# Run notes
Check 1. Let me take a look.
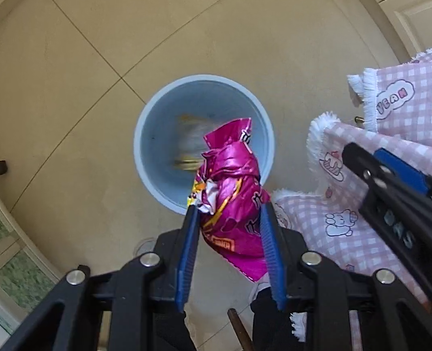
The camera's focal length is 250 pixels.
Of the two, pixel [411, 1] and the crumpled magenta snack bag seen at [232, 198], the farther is pixel [411, 1].
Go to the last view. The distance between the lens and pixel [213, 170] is 124 mm.
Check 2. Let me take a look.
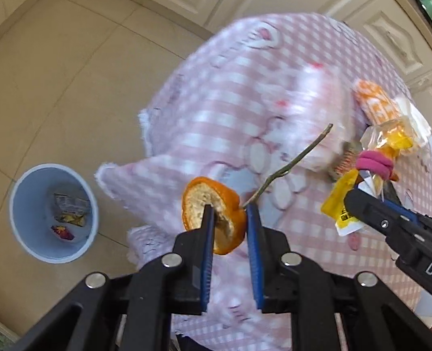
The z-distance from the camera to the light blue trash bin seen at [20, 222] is 489 mm.
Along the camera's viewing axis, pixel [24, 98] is 704 mm out.
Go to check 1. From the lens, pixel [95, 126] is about 593 mm away.
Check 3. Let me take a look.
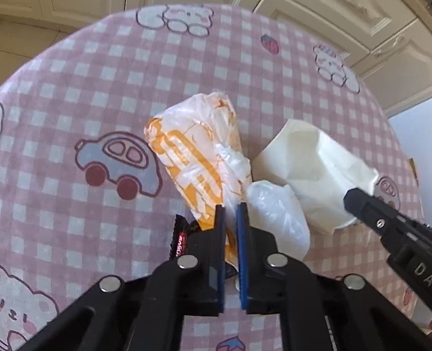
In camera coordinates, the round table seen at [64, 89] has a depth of 163 mm.
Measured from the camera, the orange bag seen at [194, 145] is 146 mm away.
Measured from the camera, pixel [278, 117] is 223 mm away.
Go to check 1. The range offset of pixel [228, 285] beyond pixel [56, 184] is 166 mm.
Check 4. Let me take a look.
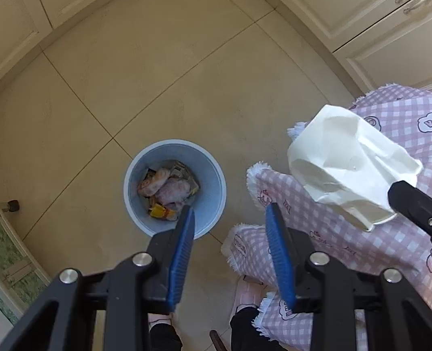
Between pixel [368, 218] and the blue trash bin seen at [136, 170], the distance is 534 mm.
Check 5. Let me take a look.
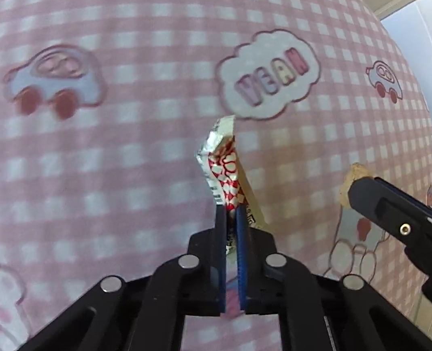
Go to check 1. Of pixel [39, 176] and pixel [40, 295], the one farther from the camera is pixel [39, 176].
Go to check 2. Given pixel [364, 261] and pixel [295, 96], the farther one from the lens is pixel [364, 261].
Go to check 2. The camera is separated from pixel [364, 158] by 149 mm.
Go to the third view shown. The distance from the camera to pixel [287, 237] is 132 mm.
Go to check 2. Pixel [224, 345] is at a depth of 333 mm.
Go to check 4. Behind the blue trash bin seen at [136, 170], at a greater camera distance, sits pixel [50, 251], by 107 mm.
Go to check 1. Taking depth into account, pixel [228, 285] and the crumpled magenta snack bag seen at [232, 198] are 726 mm apart.
